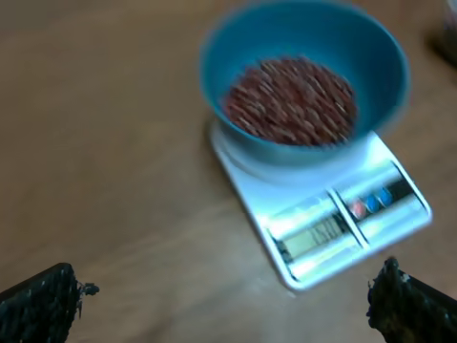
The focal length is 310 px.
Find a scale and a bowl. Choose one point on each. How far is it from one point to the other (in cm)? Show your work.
Scale: pixel (332, 209), depth ≈ 28.1 cm
Bowl: pixel (323, 31), depth ≈ 29.8 cm
Difference in the image plane ≈ 17.0 cm
Depth difference = 29.8 - 28.1 = 1.7 cm
Total distance = √(difference in the image plane² + depth difference²) = √(17.0² + 1.7²) = 17.1 cm
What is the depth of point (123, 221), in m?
0.30
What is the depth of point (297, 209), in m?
0.28
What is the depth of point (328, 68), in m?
0.32
